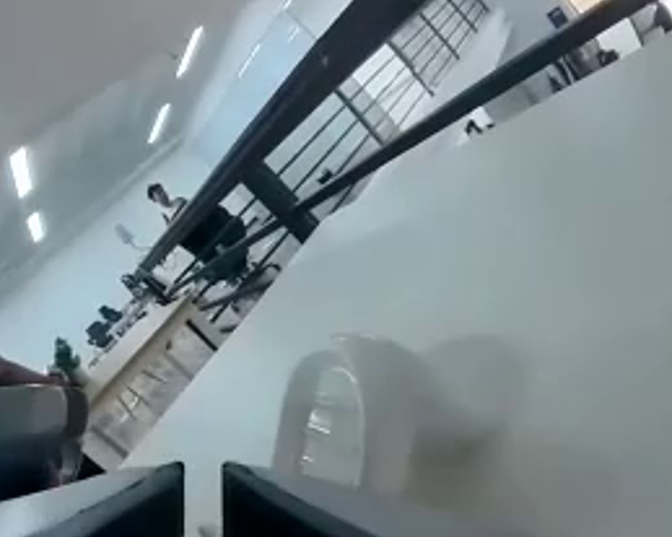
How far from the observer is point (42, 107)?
2154mm

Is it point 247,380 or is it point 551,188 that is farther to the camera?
point 247,380

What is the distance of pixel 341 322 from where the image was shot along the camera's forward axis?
1.412ft

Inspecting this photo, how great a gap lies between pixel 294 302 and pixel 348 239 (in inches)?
5.30

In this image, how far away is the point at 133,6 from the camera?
2697 millimetres

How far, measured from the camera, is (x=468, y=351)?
0.274 m

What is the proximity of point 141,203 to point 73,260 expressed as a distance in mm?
1454

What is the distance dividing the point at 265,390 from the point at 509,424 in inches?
10.79

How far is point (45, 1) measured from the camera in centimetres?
216.4

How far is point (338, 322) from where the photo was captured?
435 millimetres

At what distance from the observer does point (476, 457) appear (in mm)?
203

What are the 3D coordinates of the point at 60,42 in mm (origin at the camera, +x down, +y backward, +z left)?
(-1801, -2256, 1965)

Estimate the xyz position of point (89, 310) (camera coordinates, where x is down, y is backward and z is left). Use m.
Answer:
(0.643, -5.151, 3.716)

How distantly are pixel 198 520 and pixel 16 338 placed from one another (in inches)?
255.51

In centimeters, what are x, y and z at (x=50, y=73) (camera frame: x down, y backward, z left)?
(-150.4, -219.8, 199.1)

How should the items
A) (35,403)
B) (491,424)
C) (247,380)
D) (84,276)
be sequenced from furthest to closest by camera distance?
(84,276) → (247,380) → (491,424) → (35,403)

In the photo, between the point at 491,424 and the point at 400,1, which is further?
the point at 400,1

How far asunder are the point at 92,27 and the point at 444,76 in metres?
4.352

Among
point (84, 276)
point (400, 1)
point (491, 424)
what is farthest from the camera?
point (84, 276)

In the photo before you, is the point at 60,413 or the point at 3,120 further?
the point at 3,120

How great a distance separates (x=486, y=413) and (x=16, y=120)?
3.080 m

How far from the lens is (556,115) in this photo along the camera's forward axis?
44.9 cm

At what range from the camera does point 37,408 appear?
139 mm
